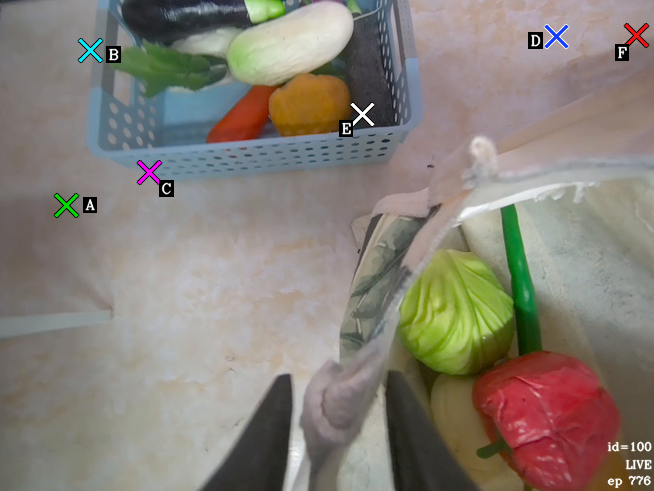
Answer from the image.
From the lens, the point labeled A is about 33.1 cm away.
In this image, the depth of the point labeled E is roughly 26.7 cm.
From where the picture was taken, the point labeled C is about 29.0 cm away.
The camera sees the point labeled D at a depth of 31.9 cm.
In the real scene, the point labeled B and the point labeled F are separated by 69.0 cm, point to point.
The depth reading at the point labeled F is 31.1 cm.
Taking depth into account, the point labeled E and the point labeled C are 22.7 cm apart.
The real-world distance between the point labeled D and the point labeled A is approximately 62.2 cm.
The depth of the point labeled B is 35.7 cm.
